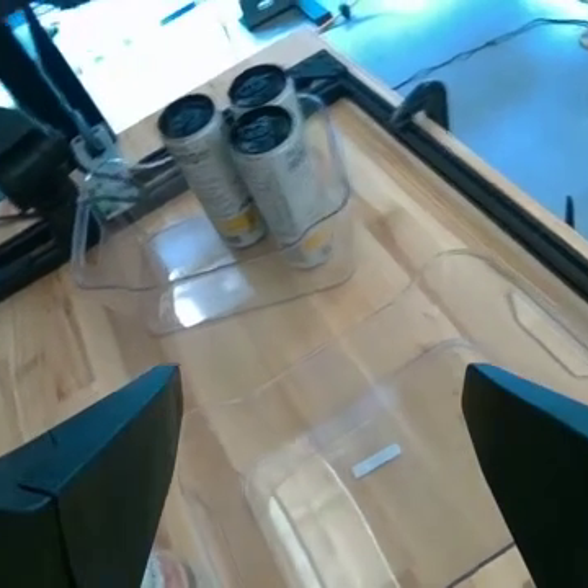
(1) How much does the wrist need to advance for the fingertips to be even with the soda can at (263, 87)? Report lengths in millimeters. No need to be exact. Reply in plain English.
Solution: The forward distance from the fingertips along the tool axis to the soda can at (263, 87) is 377 mm.
(2) sideways offset the soda can at (263, 87) vs gripper
Report lengths in millimeters. No need to be exact. Reply in plain English.
Solution: The lateral move that lines the hand up with the soda can at (263, 87) is 24 mm to the left.
(3) Relative to the claw's center line in the wrist camera, how far up or down is the soda can at (263, 87)? Report lengths in millimeters. No need to be exact. Reply in plain English.
Solution: To bring the jaws onto the soda can at (263, 87) vertically in the wrist view, the gripper should travel 62 mm up.
